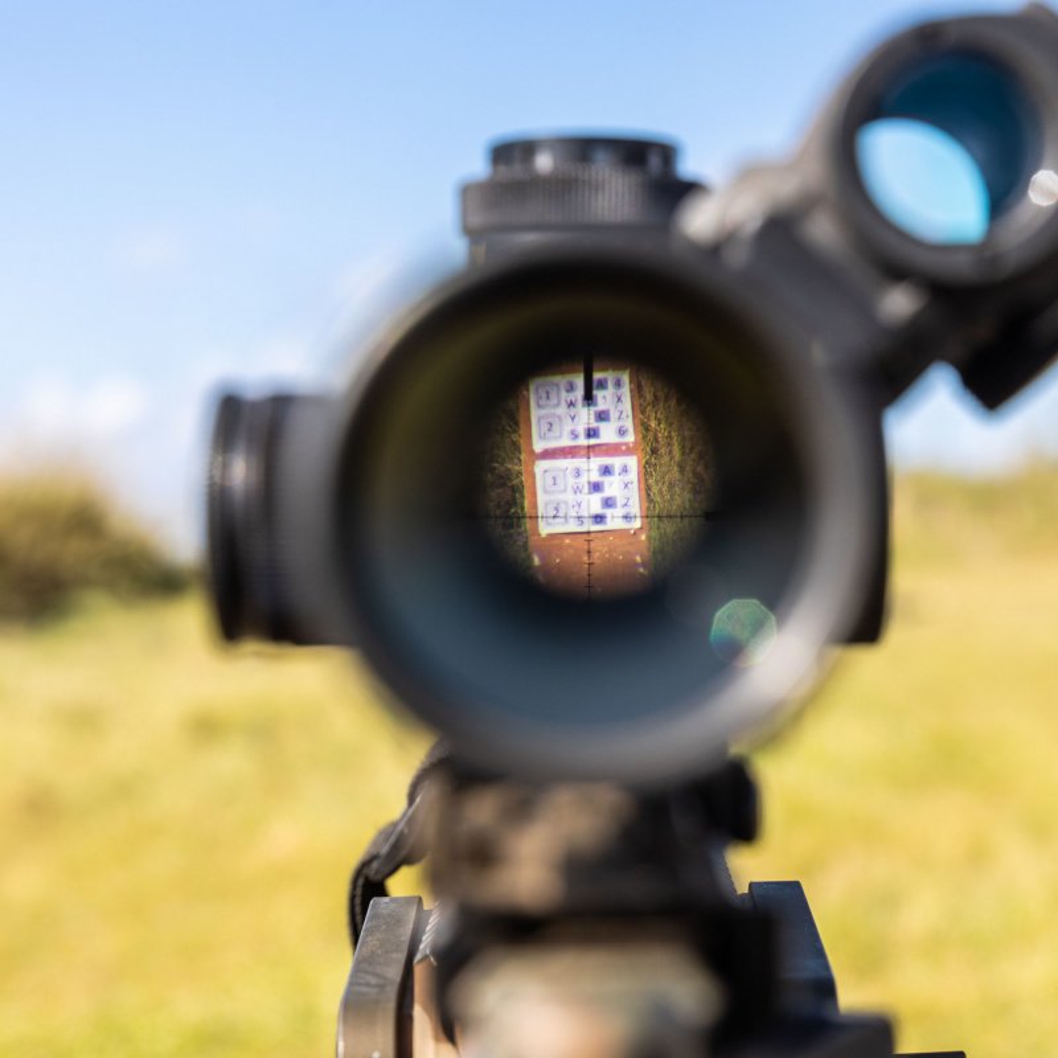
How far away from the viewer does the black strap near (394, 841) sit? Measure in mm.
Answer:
That's 226 mm.
